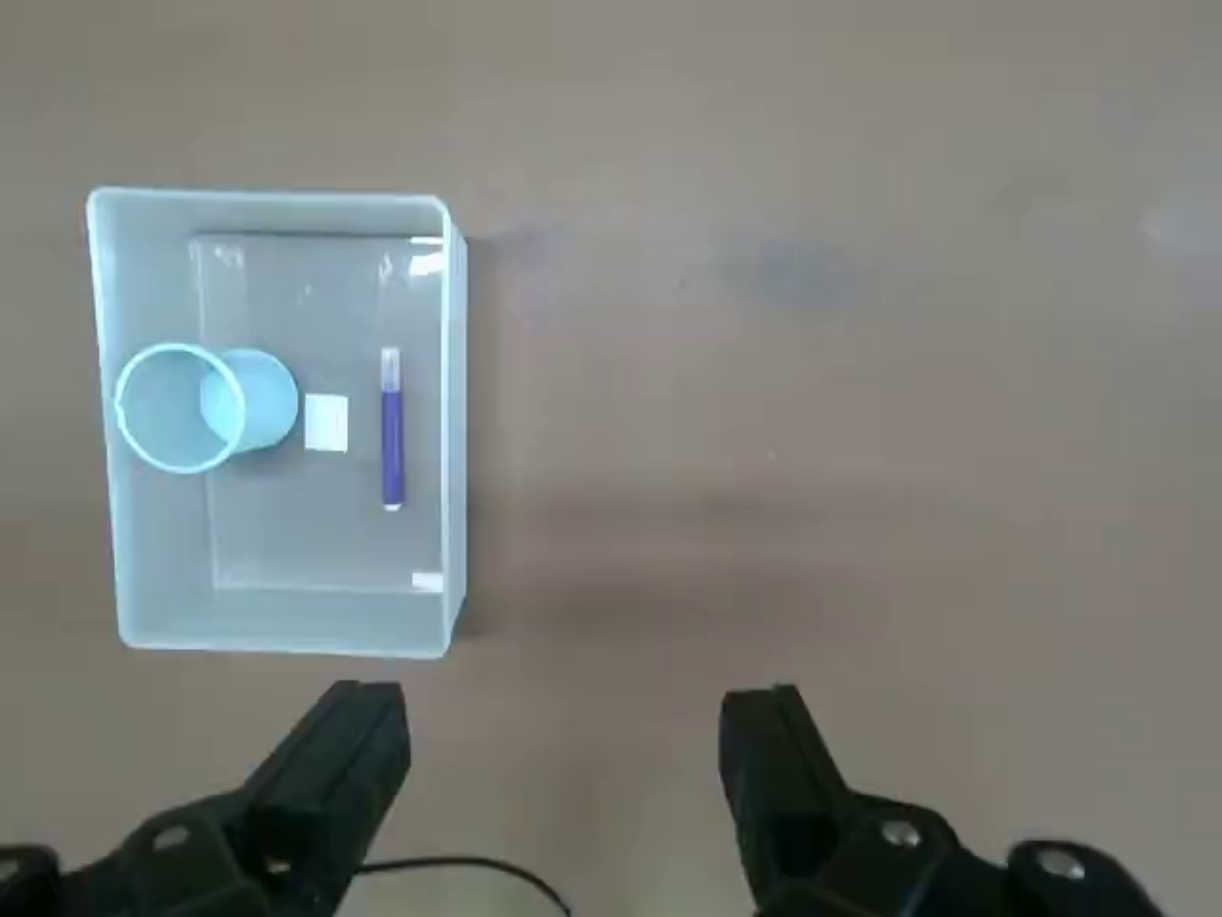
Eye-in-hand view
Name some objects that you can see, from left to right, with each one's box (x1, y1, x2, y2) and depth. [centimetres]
white plastic bin: [88, 187, 466, 659], 62.2 cm
light blue cup: [113, 342, 298, 474], 57.1 cm
white square paper: [304, 394, 348, 453], 60.5 cm
purple marker: [380, 348, 405, 512], 59.9 cm

